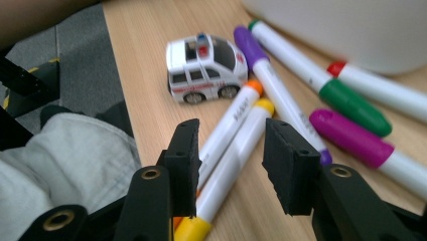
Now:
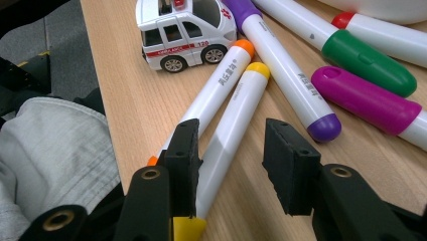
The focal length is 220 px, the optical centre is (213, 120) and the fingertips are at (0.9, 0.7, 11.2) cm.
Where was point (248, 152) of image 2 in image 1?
[253, 172]
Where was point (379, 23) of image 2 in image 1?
[365, 74]
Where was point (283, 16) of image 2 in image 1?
[287, 61]
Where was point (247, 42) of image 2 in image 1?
[256, 82]
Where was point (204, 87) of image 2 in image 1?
[221, 121]
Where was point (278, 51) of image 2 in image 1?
[282, 93]
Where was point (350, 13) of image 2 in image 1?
[342, 63]
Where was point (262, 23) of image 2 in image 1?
[270, 68]
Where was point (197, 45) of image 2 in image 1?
[216, 85]
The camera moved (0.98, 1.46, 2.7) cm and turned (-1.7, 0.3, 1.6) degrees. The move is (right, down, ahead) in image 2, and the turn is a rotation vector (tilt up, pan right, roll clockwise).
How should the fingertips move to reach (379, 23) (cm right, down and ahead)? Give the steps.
Same point in image 1: (365, 74)
Lens distortion: small
Corrected for the turn = (365, 74) rotated by (1.7, -0.3, -1.6) degrees = (363, 63)
Parallax in y = 63 - 23 = 40 px
Pixels from centre = 63 - 120 = -57 px
Depth = (focal length · move down - pixels from centre · move ahead) / parallax = (220 · 1.46 - (-57) · 2.7) / 40 = (321.2 - (-153.9)) / 40 = 475.1 / 40 = 11.9 cm
Right of the camera = (x - centre x) · depth / focal length = (379 - 213) · 11.9 / 220 = 9.0 cm
Down from the camera = (y - centre y) · depth / focal length = (23 - 120) · 11.9 / 220 = -5.2 cm
Offset = (right, down, depth) - fingertips = (9.0, -5.2, 11.9) - (0.9, 0.7, 11.2) = (8.1, -5.9, 0.7) cm
If I closed now, would that point be between the fingertips? no
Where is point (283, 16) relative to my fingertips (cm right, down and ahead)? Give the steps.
Same point in image 1: (287, 61)
Lens distortion: small
Corrected for the turn = (287, 61) rotated by (1.7, -0.3, -1.6) degrees = (285, 52)
Parallax in y = 52 - 16 = 36 px
Pixels from centre = 52 - 120 = -68 px
Depth = (focal length · move down - pixels from centre · move ahead) / parallax = (220 · 1.46 - (-68) · 2.7) / 36 = (321.2 - (-183.6)) / 36 = 504.8 / 36 = 14.0 cm
Right of the camera = (x - centre x) · depth / focal length = (283 - 213) · 14.0 / 220 = 4.5 cm
Down from the camera = (y - centre y) · depth / focal length = (16 - 120) · 14.0 / 220 = -6.6 cm
Offset = (right, down, depth) - fingertips = (4.5, -6.6, 14.0) - (0.9, 0.7, 11.2) = (3.6, -7.3, 2.8) cm
If I closed now, would that point be between the fingertips? no
